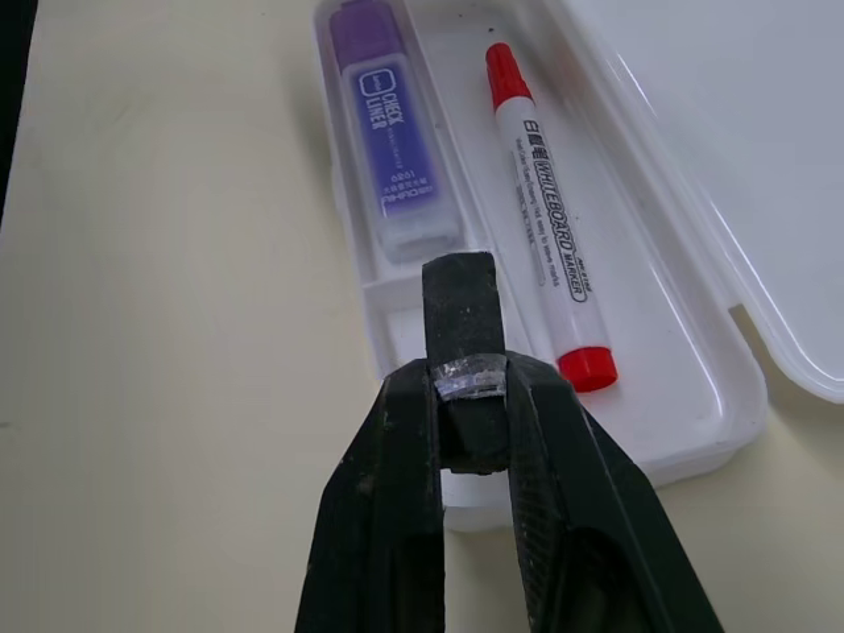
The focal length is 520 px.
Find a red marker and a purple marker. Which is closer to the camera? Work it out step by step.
Red marker: at (572, 315), depth ≈ 13.3 cm
Purple marker: at (405, 187), depth ≈ 15.7 cm
Compare the depths: 13.3 < 15.7
Answer: red marker
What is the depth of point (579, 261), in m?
0.139
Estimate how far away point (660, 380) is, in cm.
12.6
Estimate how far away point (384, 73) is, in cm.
18.0
